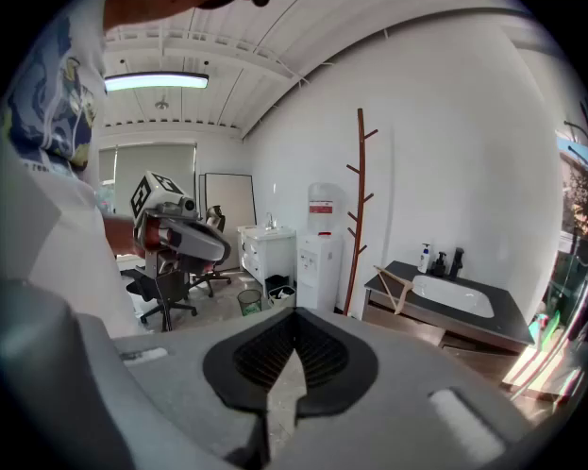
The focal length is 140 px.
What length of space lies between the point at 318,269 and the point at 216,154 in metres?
3.220

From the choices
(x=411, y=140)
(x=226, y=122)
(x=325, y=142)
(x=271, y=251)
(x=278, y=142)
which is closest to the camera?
(x=411, y=140)

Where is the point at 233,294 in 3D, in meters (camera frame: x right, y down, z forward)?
(-0.785, 0.780, 1.685)

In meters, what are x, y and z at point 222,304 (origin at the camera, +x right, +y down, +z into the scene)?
(-0.848, 0.821, 1.478)

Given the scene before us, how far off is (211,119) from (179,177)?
4.636 feet

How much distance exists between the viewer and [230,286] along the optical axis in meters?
1.883

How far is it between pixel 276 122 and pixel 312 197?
69.00 inches

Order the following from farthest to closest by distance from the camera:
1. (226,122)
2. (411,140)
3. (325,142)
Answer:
(226,122) > (325,142) > (411,140)

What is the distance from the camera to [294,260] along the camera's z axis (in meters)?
1.831

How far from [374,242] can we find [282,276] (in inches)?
46.86

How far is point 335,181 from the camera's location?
1.225 meters

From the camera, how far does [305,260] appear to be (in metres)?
1.224

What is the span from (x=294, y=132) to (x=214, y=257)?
198.8 cm

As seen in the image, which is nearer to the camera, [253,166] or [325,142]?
[325,142]

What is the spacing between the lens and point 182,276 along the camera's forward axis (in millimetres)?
1125

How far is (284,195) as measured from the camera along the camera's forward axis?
1.933m

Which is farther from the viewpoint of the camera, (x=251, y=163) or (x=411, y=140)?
(x=251, y=163)

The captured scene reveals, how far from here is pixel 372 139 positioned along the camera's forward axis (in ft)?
2.885

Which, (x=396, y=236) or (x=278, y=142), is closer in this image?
(x=396, y=236)

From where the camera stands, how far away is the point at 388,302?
50.8 cm

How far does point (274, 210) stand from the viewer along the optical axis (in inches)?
87.11

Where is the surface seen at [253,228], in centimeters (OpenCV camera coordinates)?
(-64.3, -9.7, 219.9)

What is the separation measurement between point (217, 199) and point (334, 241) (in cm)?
229.7
